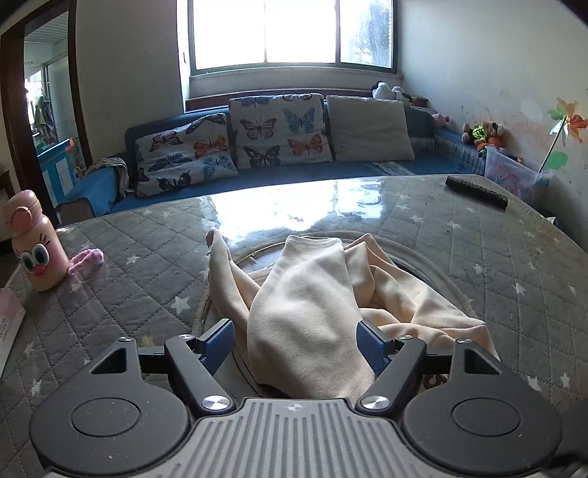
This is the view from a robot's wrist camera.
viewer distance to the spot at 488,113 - 1.44 meters
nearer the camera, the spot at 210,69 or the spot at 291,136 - The spot at 291,136
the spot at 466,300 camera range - 0.28 meters
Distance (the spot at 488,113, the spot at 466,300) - 2.01 meters
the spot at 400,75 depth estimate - 2.28 meters
